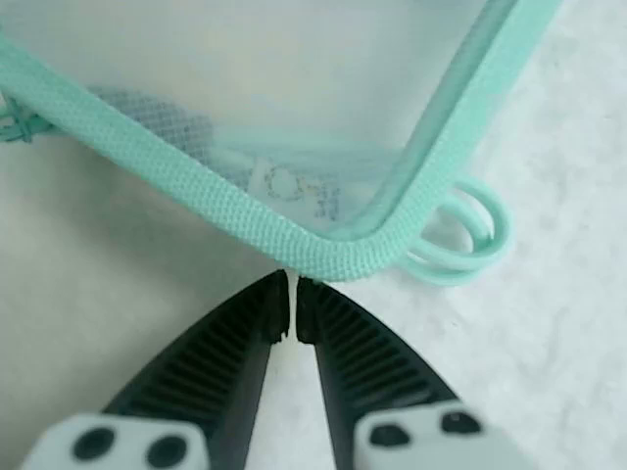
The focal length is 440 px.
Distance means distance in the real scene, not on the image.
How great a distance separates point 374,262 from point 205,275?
0.239ft

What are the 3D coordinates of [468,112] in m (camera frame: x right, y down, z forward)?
(0.041, -0.035, 0.125)

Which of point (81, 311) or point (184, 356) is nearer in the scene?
point (184, 356)

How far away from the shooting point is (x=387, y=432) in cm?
7.8

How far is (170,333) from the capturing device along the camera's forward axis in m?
0.156

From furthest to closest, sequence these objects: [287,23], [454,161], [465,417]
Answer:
[287,23] > [454,161] > [465,417]

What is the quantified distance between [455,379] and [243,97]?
0.448ft

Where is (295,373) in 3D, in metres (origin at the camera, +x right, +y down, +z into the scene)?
(-0.011, 0.050, 0.160)

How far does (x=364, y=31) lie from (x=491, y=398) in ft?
0.505

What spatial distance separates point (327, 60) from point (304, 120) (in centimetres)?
2.6

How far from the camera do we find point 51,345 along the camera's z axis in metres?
0.152

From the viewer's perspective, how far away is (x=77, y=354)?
6.01 inches

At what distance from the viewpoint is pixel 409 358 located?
98mm

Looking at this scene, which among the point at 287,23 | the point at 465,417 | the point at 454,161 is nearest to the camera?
the point at 465,417

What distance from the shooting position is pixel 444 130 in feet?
0.403

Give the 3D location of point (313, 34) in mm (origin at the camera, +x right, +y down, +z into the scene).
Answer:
(-4, -78, 172)

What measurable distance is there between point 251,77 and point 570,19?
0.475 ft

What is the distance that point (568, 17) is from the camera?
0.197m

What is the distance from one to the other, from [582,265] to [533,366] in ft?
0.155

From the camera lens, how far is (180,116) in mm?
163

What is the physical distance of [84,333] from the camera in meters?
0.154

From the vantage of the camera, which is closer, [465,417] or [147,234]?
[465,417]
